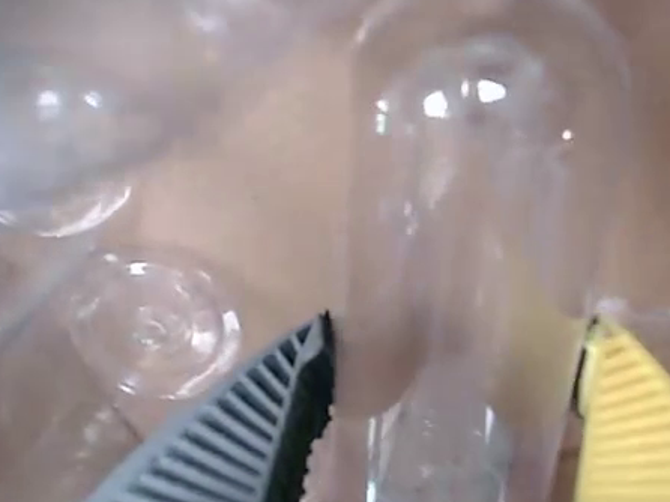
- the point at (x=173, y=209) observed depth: 13.5 cm
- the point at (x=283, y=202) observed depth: 13.1 cm
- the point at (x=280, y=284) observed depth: 13.7 cm
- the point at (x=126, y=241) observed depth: 13.8 cm
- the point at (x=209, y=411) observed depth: 10.5 cm
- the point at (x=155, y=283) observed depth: 14.1 cm
